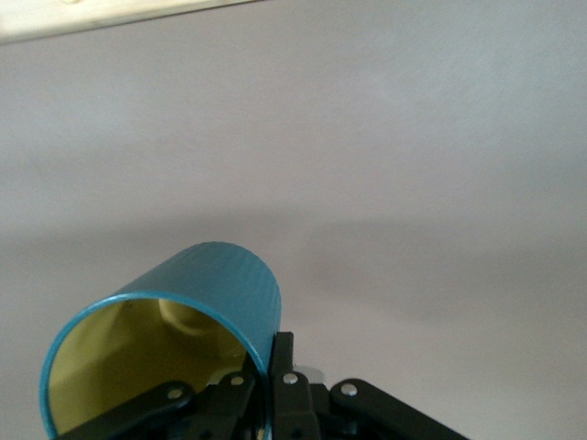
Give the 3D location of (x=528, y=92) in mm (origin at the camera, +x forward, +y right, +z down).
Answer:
(281, 186, -104)

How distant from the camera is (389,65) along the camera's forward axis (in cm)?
28.9

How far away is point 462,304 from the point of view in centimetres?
31.8

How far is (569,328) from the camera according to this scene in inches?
12.24

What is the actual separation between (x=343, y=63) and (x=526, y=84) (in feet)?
0.482

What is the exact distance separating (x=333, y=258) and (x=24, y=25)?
1.130ft

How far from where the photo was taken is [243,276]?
162 mm

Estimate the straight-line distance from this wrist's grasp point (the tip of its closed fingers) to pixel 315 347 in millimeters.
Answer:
191

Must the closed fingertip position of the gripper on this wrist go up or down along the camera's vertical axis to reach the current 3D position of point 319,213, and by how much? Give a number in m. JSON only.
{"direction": "up", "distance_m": 0.067}

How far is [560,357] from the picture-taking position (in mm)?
317

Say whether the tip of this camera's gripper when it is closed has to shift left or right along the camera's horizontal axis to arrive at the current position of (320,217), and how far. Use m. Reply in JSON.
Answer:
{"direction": "right", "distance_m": 0.033}

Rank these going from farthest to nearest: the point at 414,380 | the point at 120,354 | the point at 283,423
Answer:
1. the point at 414,380
2. the point at 120,354
3. the point at 283,423

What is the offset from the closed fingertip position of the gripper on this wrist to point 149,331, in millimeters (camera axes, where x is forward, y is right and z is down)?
(32, -71, 1)

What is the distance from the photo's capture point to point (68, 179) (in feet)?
1.100

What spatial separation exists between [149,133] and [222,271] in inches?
8.68

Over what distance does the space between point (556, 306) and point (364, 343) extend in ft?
0.560

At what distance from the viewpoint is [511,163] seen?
0.958 ft

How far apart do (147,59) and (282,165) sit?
15.1 cm

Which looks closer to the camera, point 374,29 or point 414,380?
point 374,29

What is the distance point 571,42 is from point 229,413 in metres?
0.347

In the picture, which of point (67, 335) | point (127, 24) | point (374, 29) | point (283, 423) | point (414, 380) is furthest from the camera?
point (414, 380)

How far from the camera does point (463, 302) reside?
0.318 m

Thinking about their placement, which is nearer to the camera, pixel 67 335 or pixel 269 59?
pixel 67 335

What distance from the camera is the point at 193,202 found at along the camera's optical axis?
0.329 meters

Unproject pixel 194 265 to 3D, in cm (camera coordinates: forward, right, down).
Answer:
(15.5, -4.4, 1.9)

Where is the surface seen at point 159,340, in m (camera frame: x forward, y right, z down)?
(0.200, -0.077, 0.067)

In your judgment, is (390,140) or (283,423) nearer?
(283,423)
